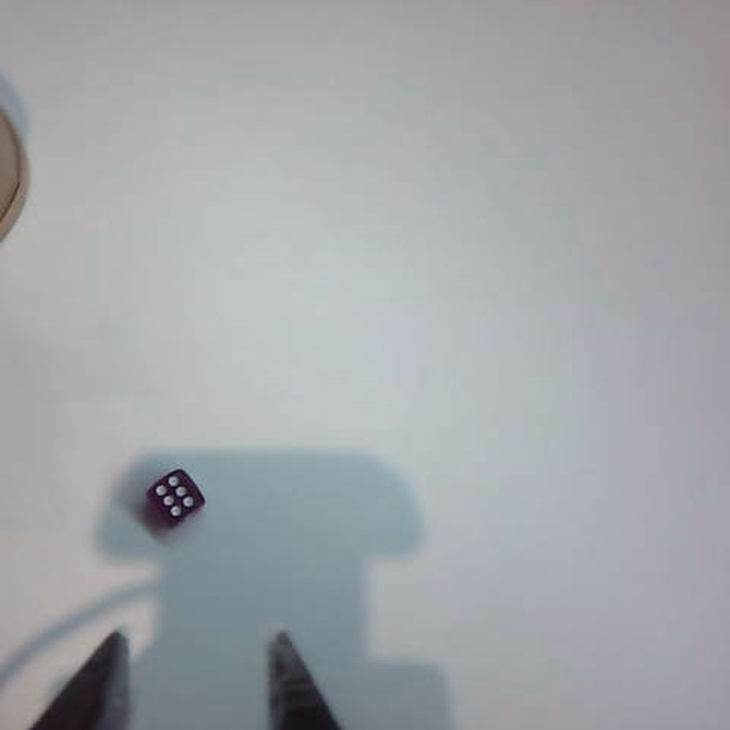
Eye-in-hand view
lateral correction for the six-showing purple die (cm)	1.6 to the left
the six-showing purple die camera depth (cm)	18.1
